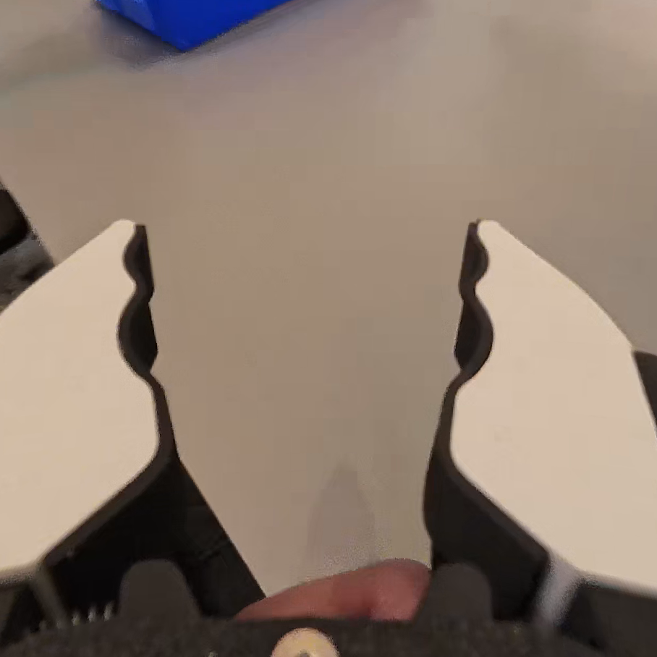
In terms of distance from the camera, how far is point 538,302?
100 mm

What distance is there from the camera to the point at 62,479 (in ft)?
0.231

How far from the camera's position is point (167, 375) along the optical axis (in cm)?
25.7

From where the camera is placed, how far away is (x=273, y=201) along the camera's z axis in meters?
0.315

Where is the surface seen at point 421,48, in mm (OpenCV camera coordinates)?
(64, -196, 387)

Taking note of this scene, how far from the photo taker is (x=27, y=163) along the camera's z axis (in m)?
0.373

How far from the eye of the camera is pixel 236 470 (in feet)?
0.746

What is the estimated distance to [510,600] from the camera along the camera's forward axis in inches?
2.88

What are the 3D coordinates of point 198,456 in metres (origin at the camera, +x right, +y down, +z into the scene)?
(-0.051, 0.048, 0.233)

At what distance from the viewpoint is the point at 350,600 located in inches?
6.68

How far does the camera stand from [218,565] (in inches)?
8.75

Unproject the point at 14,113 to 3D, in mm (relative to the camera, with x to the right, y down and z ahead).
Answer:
(-238, -164, 418)
